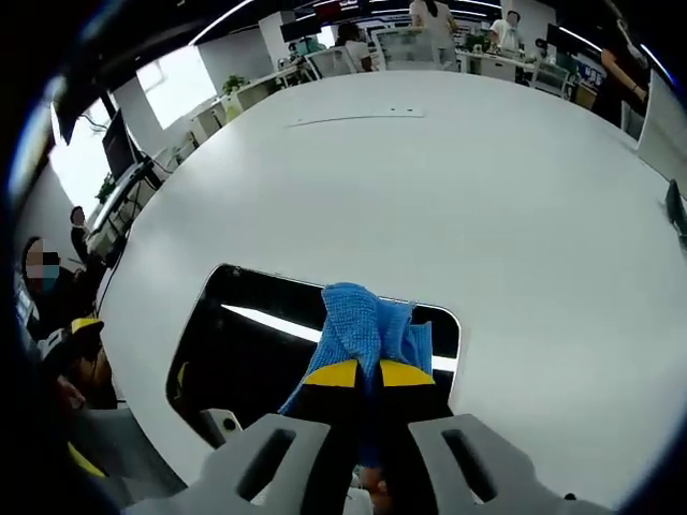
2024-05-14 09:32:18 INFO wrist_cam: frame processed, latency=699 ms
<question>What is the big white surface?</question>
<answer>A table top</answer>
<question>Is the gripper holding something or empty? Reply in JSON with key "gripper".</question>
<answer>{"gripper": "holding something"}</answer>
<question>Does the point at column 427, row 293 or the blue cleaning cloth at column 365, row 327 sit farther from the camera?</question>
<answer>the point at column 427, row 293</answer>
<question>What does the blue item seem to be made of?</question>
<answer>It seems to be made of woven fabric.</answer>
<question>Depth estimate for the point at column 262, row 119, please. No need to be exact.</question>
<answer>54cm</answer>
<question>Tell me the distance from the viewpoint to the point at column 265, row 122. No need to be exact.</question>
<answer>51cm</answer>
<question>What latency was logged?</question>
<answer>The logged latency was 699 ms.</answer>
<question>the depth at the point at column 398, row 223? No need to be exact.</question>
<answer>20cm</answer>
